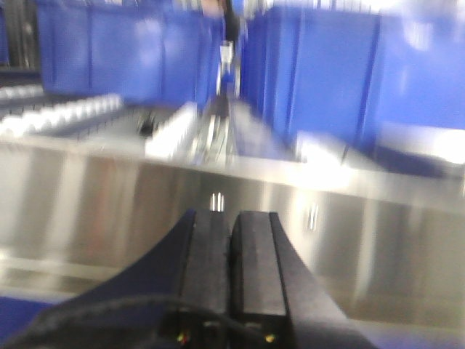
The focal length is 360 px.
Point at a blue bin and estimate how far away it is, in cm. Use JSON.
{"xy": [146, 52], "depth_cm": 66.9}
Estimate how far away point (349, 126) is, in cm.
48.3
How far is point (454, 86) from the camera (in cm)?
48.9
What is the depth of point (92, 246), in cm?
22.2
